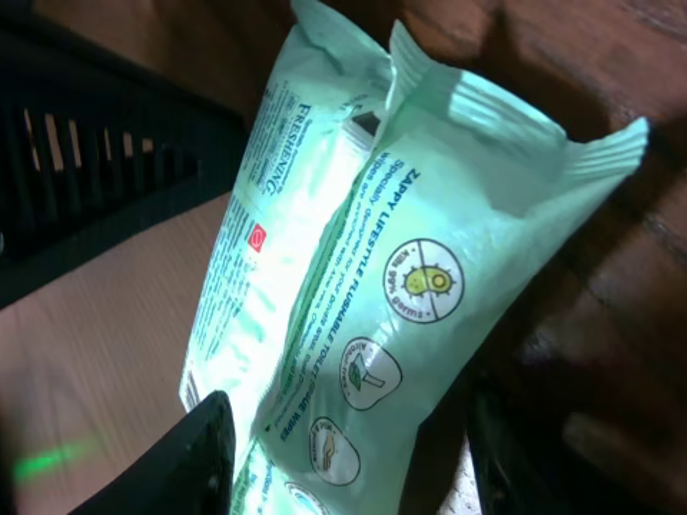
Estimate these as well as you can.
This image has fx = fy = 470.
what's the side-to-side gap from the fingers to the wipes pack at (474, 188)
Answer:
Best guess: 22 millimeters right.
